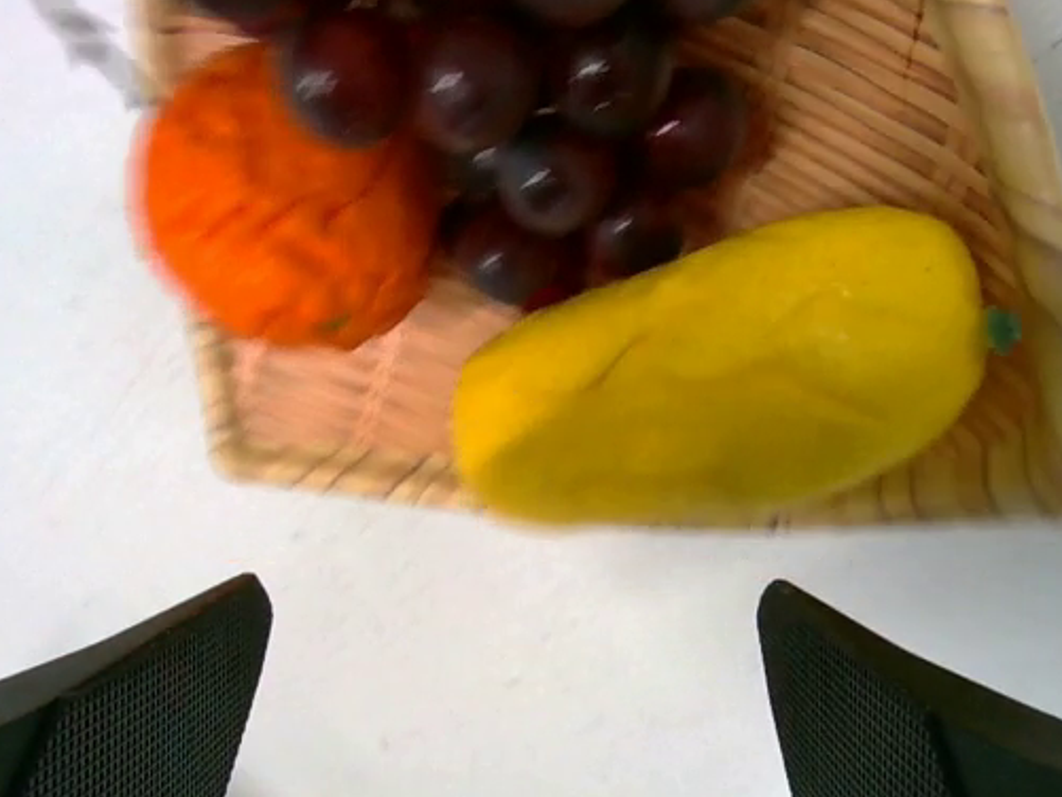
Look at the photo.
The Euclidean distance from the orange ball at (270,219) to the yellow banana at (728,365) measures 9.5 cm.
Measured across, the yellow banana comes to 5.2 cm.
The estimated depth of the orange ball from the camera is 16.5 cm.
